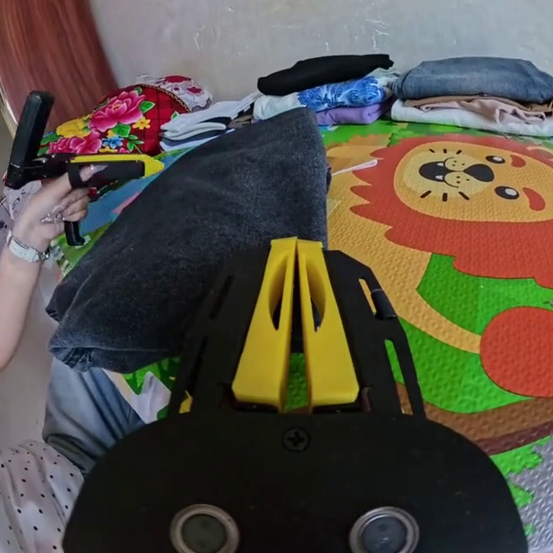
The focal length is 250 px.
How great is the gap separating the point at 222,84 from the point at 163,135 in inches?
20.20

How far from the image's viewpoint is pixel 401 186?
0.35 metres

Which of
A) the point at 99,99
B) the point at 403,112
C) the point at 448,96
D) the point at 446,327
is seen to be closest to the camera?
the point at 446,327

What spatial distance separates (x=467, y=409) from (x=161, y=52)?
6.800ft

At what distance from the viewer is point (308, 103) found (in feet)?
2.11

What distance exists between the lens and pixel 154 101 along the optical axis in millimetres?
1052

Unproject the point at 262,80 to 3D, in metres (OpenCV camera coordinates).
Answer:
(-0.067, -0.717, 0.751)

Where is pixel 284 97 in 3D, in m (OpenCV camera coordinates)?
(0.017, -0.590, 0.701)

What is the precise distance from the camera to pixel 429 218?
280mm

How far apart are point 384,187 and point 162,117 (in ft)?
4.04

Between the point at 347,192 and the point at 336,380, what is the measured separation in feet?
1.22

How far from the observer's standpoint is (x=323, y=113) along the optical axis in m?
0.66

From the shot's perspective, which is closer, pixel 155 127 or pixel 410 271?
pixel 410 271

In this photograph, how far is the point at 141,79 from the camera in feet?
4.02

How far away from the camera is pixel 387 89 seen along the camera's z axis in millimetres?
554

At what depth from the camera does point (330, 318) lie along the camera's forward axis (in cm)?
7.9

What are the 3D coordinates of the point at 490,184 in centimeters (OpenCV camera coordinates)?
(33.3, -13.5, 28.2)

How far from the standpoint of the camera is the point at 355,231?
1.020 ft

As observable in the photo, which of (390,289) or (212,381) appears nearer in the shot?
(212,381)

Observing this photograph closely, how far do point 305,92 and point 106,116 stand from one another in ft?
3.65

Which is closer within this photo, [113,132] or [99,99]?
[113,132]

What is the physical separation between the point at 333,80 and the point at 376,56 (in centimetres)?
16.8

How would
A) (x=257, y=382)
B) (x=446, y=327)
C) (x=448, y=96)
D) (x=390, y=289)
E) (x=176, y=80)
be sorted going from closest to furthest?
1. (x=257, y=382)
2. (x=446, y=327)
3. (x=390, y=289)
4. (x=448, y=96)
5. (x=176, y=80)
